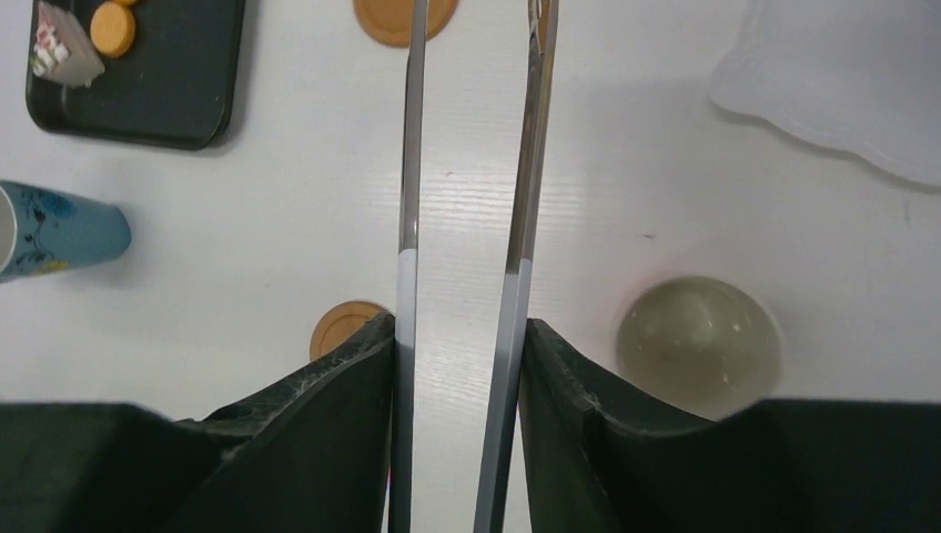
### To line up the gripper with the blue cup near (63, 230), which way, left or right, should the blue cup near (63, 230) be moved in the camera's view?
right

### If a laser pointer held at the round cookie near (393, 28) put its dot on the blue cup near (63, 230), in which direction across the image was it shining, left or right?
left

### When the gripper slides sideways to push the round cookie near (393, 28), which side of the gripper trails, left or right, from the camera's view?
right

